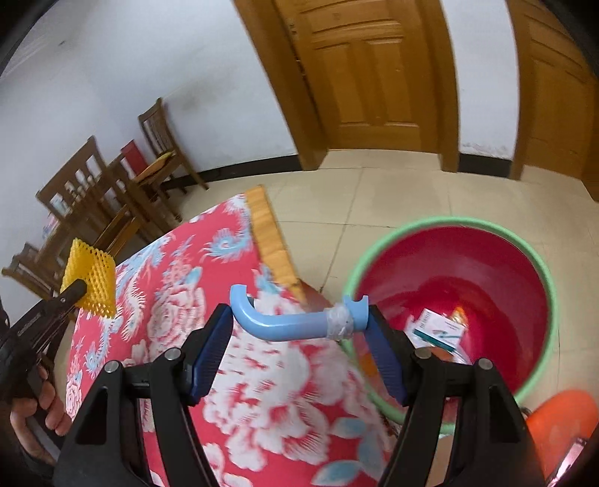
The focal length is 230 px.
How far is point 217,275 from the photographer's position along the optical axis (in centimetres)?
29.0

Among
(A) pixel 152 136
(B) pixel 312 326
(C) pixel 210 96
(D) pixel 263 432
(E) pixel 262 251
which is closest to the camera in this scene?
(B) pixel 312 326

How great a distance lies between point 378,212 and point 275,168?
2.808 ft

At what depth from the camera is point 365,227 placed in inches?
39.52

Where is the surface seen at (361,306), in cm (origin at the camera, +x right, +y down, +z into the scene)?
(3.1, 2.8, 10.6)

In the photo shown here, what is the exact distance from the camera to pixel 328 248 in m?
0.999

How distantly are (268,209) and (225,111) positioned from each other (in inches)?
52.95

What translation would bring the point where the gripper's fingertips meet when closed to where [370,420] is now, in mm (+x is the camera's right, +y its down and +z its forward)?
(56, 101, 10)

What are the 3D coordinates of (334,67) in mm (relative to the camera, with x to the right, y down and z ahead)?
(218, -1077, 1057)

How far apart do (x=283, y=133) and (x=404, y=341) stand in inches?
57.33

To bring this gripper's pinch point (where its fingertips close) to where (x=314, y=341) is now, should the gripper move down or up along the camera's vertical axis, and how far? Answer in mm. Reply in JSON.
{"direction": "down", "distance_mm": 46}

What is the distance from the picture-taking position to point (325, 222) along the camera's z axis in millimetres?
1109

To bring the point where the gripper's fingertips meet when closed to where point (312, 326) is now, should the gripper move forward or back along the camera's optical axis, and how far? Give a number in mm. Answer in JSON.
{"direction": "back", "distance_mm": 25}

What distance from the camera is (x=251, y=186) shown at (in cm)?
160.1

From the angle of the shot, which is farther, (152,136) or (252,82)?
(152,136)

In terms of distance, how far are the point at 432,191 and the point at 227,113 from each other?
4.415ft

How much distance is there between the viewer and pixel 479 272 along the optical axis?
0.258m

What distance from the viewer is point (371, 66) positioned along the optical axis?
954mm

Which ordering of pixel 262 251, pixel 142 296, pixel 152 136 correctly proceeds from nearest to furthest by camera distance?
1. pixel 262 251
2. pixel 142 296
3. pixel 152 136

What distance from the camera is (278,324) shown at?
105mm

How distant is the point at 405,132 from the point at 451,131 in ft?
1.207

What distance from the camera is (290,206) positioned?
1288 mm

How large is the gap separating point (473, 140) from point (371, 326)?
1294mm

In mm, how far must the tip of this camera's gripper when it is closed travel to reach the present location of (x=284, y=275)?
128

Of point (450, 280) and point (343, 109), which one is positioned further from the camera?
point (343, 109)

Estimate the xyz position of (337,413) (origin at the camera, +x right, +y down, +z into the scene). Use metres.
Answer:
(0.031, 0.129, 0.144)

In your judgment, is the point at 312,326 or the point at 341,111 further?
the point at 341,111
